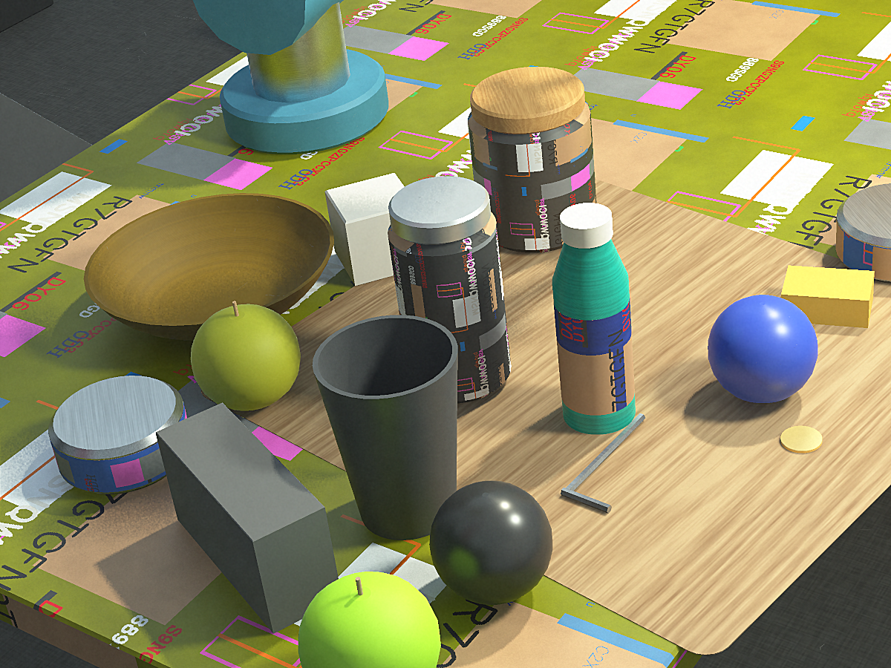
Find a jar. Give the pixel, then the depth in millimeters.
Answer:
(532, 152), 1149 millimeters

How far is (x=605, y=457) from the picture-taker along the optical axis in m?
0.992

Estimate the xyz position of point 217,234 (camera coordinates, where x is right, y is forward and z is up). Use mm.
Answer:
(-171, 1237, 75)

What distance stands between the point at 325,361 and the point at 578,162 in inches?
12.58

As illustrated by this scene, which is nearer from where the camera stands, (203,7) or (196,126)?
(203,7)

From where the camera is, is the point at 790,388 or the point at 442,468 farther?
the point at 790,388

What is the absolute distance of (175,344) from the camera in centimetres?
115.3

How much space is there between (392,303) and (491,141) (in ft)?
0.438

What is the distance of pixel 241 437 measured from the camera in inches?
37.02

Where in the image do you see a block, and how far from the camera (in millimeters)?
(248, 514), 882 millimeters

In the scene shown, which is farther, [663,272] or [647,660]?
[663,272]

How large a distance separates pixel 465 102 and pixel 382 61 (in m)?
0.128

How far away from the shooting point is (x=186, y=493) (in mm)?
947

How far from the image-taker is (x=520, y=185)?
1165 millimetres

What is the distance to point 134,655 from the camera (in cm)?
90.1

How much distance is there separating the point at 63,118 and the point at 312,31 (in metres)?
1.867

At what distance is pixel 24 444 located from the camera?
3.518ft

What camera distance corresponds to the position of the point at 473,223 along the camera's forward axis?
3.247ft

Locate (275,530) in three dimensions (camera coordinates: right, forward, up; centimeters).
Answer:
(-9.0, 86.9, -10.3)
